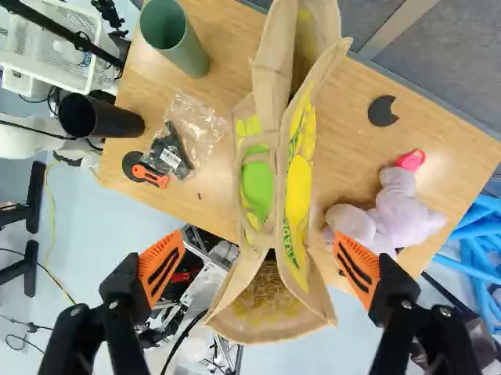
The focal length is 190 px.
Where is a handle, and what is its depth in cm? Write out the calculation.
Location: (155, 179)
Edges: (132, 168), (167, 183)
Span in pixels = √((167 - 132)² + (183 - 168)²) = 38 px
Real span ≈ 10.4 cm
Depth = focal length × real span / span in pixels = 190 × 10.4 / 38 = 52.0 cm
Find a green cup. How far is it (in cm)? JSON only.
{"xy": [167, 31], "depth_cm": 38.1}
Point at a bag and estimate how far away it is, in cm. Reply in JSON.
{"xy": [272, 298], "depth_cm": 36.4}
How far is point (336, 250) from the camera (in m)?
0.177
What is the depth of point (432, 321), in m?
0.098
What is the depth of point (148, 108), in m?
0.513
